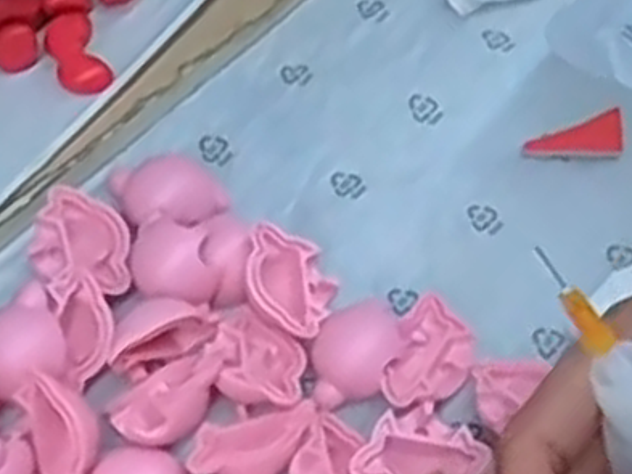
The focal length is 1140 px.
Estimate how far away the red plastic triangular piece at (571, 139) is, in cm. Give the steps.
Opposite edges: (523, 154), (623, 115)
Physical size: about 3.5 cm
Size in pixels = sqrt((623 - 523)^2 + (154 - 115)^2) = 107 px
Depth = focal length * physical size / size in pixels = 1140 * 3.5 / 107 = 37.3 cm
